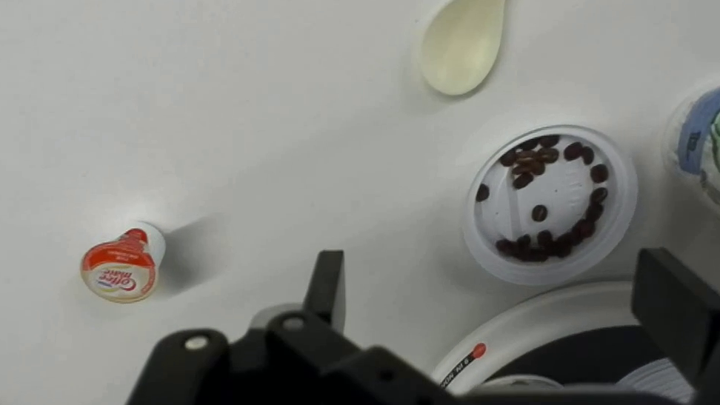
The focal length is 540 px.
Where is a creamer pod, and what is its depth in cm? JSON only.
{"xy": [123, 265], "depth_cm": 25.3}
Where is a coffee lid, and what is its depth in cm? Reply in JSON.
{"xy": [566, 192], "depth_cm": 29.2}
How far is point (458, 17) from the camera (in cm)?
24.2
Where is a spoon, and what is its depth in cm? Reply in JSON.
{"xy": [465, 39], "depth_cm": 24.6}
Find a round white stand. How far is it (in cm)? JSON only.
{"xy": [541, 314], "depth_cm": 30.8}
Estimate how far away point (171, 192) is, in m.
0.272
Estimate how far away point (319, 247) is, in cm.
29.5
